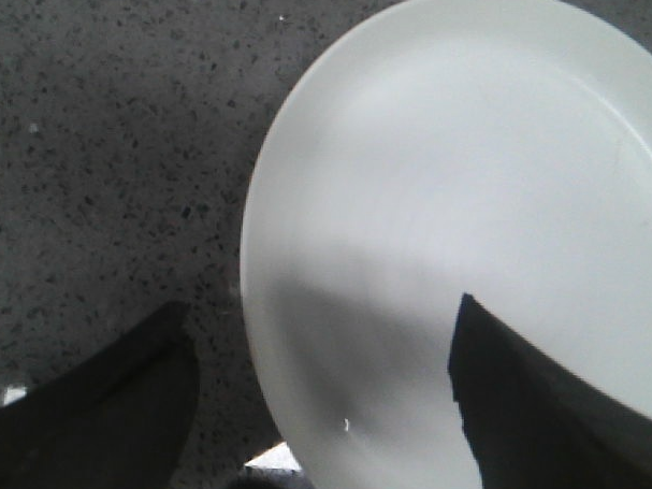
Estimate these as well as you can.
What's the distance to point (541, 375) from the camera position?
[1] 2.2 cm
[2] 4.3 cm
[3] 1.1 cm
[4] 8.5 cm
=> 4
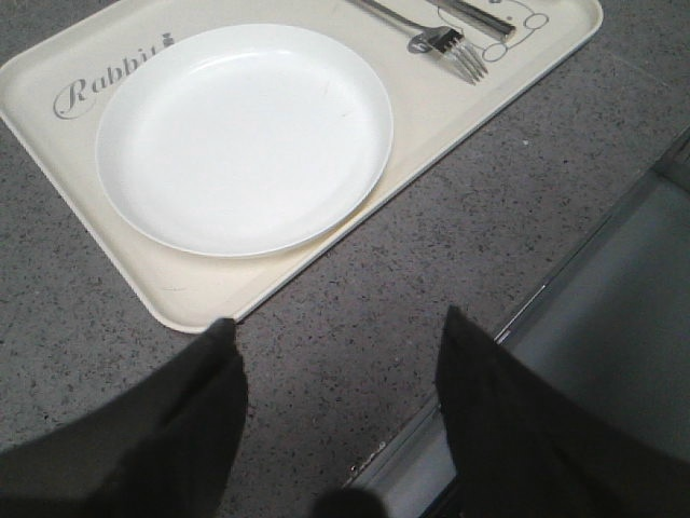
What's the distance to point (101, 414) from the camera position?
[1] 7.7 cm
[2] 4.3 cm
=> 1
